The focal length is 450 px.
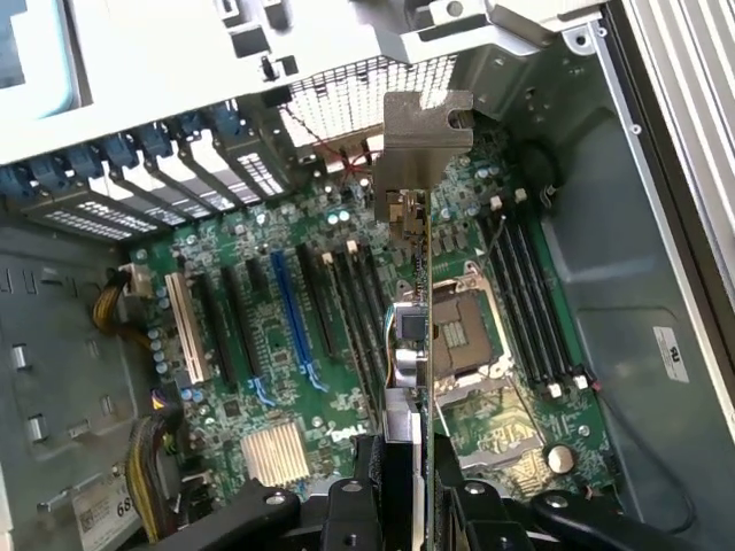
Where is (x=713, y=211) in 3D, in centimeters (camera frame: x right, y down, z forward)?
(29.5, -5.9, 37.9)

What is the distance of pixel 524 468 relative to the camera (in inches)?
13.46

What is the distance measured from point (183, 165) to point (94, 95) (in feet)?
0.688

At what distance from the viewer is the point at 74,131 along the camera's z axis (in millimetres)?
214

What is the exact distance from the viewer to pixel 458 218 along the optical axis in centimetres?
36.0

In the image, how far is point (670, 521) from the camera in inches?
11.22

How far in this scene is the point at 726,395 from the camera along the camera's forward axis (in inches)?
7.85

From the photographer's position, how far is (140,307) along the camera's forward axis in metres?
0.357

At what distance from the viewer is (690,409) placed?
0.772 feet

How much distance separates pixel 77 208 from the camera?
0.889ft

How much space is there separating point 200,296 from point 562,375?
285 mm

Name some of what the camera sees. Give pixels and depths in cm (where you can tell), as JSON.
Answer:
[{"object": "thin green-and-black gpu card", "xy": [423, 207]}, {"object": "green motherboard", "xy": [287, 379], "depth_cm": 35.2}, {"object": "edge-on card", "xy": [423, 162]}]

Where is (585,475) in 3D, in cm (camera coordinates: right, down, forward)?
(16.7, 14.9, 34.2)

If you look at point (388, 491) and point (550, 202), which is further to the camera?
point (550, 202)

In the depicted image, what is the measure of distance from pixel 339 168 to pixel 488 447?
24.3 centimetres

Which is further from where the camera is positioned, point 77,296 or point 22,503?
point 77,296

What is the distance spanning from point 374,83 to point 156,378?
278 mm

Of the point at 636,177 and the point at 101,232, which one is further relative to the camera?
the point at 101,232
